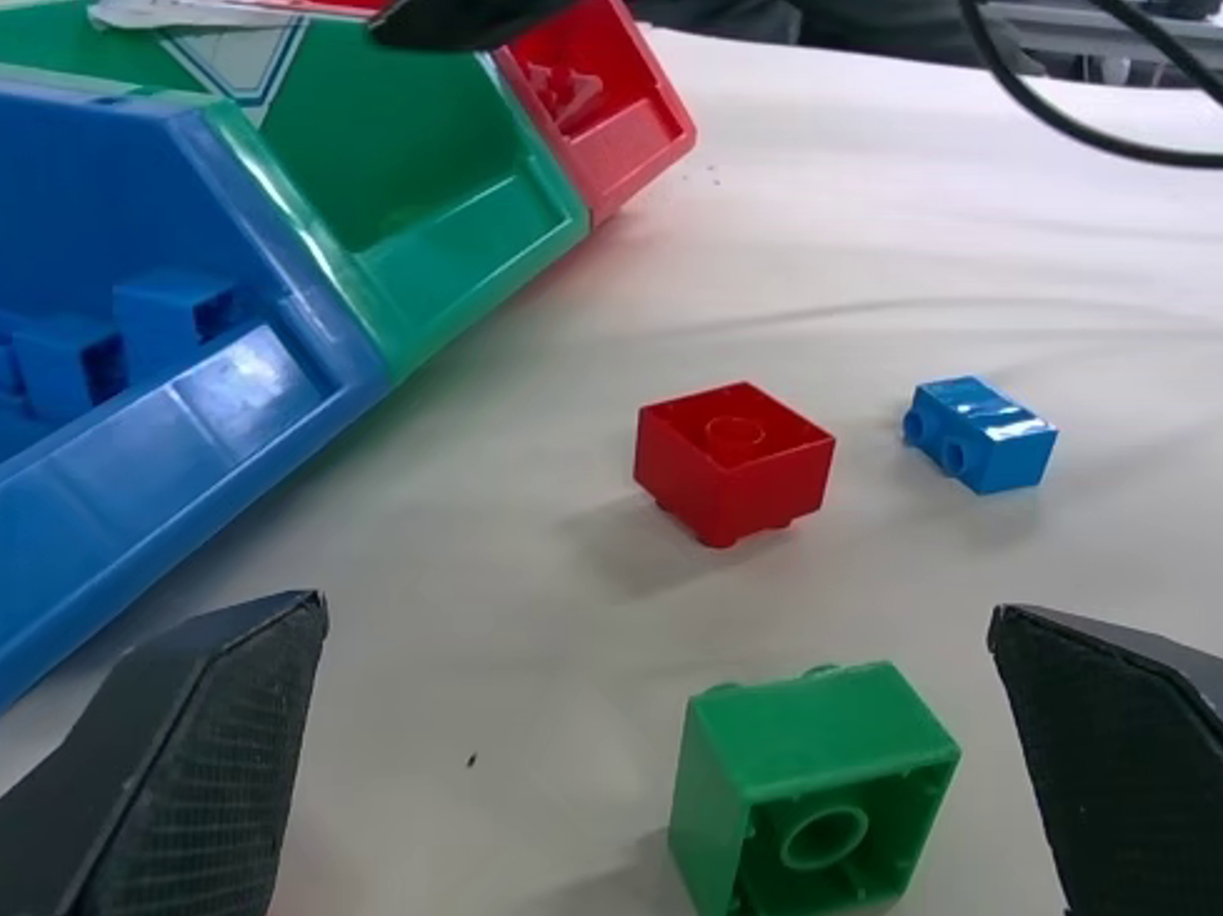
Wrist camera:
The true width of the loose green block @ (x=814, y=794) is 4.3 centimetres.
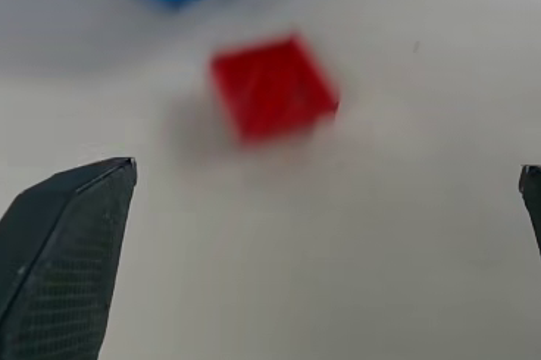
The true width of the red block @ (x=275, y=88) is 3.3 centimetres.
